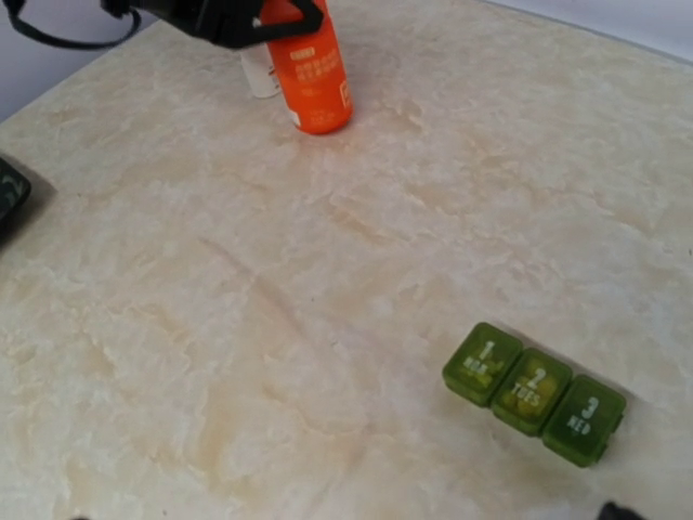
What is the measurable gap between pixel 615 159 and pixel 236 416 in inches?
12.55

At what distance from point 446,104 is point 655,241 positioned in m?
0.209

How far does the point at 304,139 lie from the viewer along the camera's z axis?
46.2 cm

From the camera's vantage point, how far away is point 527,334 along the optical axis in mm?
308

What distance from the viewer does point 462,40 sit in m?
0.520

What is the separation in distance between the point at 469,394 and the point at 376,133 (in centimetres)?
24.9

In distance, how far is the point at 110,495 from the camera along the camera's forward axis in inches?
11.43

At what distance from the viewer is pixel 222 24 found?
0.322 meters

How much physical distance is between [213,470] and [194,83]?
0.419m

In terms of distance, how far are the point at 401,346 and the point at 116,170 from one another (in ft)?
1.077

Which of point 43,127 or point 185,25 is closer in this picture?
point 185,25

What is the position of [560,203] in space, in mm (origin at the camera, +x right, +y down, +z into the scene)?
(151, -39, 365)

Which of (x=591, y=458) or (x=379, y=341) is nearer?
(x=591, y=458)

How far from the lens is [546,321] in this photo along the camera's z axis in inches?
12.23

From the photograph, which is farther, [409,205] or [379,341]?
[409,205]

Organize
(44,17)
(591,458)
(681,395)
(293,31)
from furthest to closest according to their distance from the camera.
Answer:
(44,17), (293,31), (681,395), (591,458)

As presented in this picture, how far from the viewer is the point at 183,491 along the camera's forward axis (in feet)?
0.937

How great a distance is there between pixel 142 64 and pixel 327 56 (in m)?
0.329

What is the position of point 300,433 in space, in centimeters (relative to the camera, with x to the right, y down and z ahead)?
(-2.2, 9.5, 29.6)

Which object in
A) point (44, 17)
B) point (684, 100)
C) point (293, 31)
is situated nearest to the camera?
point (293, 31)

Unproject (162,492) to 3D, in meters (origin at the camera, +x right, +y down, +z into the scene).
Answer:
(-0.099, 0.130, 0.287)

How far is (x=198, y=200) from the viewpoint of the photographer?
1.439 ft

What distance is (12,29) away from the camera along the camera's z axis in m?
0.611
